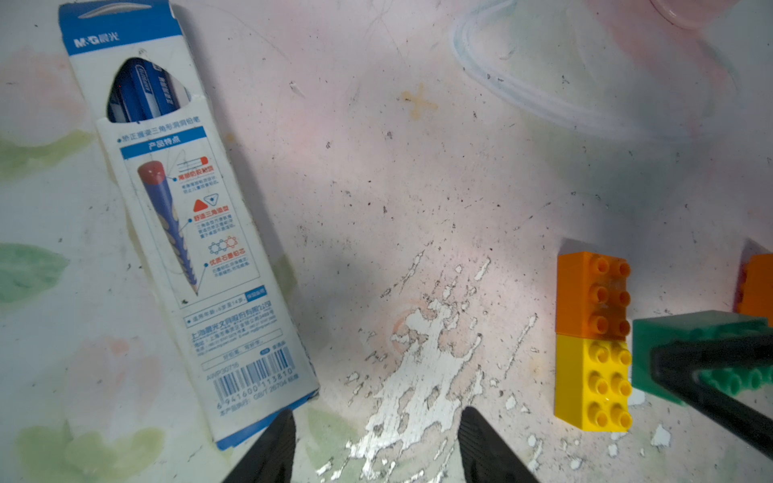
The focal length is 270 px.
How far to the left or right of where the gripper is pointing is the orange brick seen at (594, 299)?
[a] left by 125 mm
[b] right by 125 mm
[b] right by 125 mm
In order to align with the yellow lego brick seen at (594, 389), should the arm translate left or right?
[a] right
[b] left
[a] right
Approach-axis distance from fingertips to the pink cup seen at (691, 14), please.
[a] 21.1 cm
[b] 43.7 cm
[a] 21.1 cm
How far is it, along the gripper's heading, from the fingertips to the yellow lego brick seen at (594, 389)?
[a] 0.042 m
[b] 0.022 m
[a] 0.042 m
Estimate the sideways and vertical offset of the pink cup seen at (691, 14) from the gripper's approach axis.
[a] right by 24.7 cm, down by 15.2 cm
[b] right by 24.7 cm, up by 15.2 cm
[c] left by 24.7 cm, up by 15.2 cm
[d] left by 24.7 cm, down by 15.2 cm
[b] right by 24.7 cm, up by 15.2 cm
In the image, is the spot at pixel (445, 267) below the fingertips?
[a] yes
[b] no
[b] no
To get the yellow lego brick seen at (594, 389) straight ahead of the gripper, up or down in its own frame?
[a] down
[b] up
[a] down
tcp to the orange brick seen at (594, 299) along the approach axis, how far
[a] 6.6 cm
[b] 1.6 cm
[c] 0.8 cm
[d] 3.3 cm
[a] 6.6 cm
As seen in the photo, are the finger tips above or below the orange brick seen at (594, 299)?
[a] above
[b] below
[b] below
